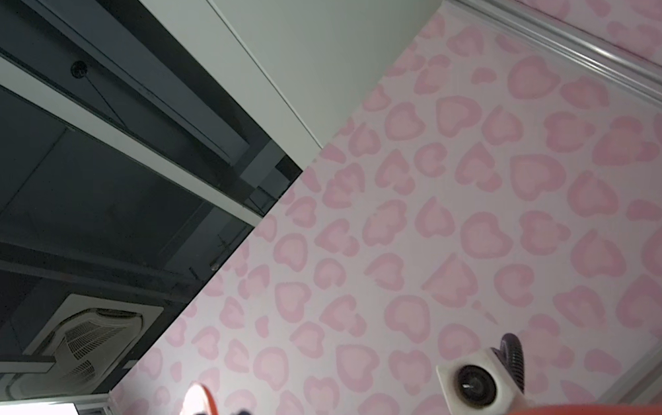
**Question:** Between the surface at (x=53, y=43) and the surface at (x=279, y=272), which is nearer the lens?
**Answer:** It looks like the surface at (x=279, y=272) is nearer.

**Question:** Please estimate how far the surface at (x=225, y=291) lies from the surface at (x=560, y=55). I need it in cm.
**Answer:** roughly 69.1cm

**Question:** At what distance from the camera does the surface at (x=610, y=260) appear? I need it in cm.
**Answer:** 74.6cm.

